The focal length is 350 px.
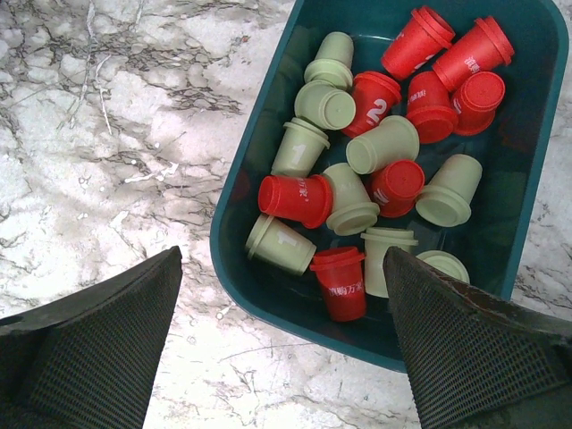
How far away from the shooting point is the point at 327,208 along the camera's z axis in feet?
0.745

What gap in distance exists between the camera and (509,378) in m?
0.066

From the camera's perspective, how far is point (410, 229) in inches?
9.81

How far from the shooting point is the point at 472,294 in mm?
94

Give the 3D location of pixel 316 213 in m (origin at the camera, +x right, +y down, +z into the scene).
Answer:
(0.019, -0.002, 0.228)

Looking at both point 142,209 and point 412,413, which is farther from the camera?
point 142,209

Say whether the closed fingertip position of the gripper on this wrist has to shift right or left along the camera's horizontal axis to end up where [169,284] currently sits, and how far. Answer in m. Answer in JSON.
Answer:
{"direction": "left", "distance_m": 0.040}

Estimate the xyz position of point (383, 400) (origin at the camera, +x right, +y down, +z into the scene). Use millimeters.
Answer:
(64, 124, 234)

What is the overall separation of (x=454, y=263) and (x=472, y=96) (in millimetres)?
109

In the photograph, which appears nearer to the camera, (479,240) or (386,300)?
(479,240)

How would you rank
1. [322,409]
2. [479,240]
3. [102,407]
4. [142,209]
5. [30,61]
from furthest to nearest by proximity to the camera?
[30,61] → [142,209] → [322,409] → [479,240] → [102,407]

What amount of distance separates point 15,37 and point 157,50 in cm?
14.8

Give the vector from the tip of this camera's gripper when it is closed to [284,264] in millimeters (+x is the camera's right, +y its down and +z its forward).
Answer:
(4, 13, 83)

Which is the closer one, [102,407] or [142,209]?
[102,407]

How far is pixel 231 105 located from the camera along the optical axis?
0.954ft

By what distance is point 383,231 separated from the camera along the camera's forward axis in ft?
0.727

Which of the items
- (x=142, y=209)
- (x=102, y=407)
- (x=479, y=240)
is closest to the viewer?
(x=102, y=407)

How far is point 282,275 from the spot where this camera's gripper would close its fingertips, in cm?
10.6

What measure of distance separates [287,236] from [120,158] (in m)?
0.166

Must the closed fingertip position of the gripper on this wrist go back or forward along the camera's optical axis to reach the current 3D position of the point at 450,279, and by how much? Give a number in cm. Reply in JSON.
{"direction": "back", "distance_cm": 4.2}

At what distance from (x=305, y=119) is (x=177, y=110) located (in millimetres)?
118

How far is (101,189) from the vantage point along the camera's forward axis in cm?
29.0

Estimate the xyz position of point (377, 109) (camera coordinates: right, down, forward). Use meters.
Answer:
(0.062, -0.074, 0.243)

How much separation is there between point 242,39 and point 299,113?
4.12 inches

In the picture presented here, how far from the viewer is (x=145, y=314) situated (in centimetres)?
11.2

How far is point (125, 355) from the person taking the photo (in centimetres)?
9.8
